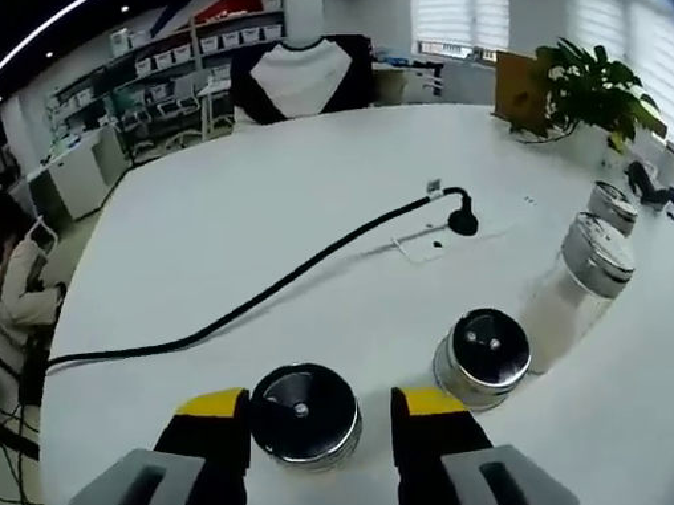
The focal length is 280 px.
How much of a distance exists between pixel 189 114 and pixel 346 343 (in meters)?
4.00

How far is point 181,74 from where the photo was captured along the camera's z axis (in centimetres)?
314.1

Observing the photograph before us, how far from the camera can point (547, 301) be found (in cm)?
22.1

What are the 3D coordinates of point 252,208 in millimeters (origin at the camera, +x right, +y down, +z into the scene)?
(-113, -60, 362)

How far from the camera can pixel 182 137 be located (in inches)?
126.88

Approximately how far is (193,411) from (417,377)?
160mm

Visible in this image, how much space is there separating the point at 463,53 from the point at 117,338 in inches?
144.93

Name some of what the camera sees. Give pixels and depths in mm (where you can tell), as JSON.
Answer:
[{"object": "taller glass jar", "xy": [584, 280]}, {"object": "white table", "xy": [287, 206], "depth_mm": 362}, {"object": "black cable", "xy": [276, 285]}]

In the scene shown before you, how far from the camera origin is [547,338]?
19.1cm

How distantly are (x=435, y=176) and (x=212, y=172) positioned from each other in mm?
395

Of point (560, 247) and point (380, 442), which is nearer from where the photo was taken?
point (380, 442)

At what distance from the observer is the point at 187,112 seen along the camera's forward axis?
10.028ft

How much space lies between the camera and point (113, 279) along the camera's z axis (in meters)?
0.28

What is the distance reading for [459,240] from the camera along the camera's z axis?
293mm

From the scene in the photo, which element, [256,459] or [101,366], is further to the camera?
[101,366]

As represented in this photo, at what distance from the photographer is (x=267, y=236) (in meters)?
0.31

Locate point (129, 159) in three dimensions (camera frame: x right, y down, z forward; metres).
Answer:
(-2.726, -1.289, 2.809)
